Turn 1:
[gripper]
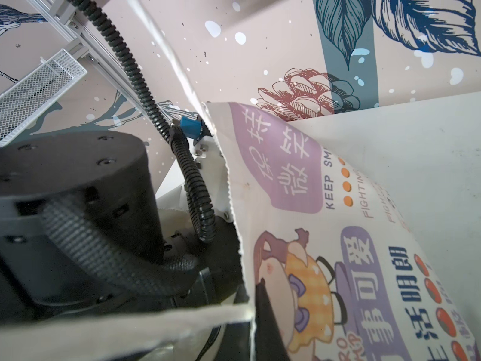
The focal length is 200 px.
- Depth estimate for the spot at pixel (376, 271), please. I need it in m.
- It's roughly 0.132 meters from the lens.
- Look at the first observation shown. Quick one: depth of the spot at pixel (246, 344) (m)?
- It's roughly 0.063 meters from the lens.
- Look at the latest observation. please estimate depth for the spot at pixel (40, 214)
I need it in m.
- It's 0.064 meters away.
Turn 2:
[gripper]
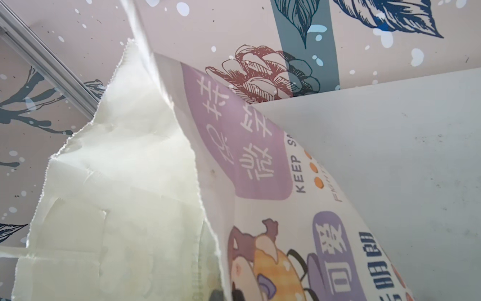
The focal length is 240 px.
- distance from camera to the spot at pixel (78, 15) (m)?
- It's roughly 0.490 meters from the lens.
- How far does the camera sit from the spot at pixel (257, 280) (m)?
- Maybe 0.091 meters.
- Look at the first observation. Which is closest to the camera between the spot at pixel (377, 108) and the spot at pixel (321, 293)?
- The spot at pixel (321, 293) is nearer.
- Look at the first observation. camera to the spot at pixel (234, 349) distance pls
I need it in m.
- I'd estimate 0.061 meters.
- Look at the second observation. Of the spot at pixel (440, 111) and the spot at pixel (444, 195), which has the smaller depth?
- the spot at pixel (444, 195)
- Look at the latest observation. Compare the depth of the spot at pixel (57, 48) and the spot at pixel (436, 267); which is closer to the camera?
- The spot at pixel (436, 267) is in front.
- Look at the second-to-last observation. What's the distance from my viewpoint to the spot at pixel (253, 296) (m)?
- About 0.079 meters.
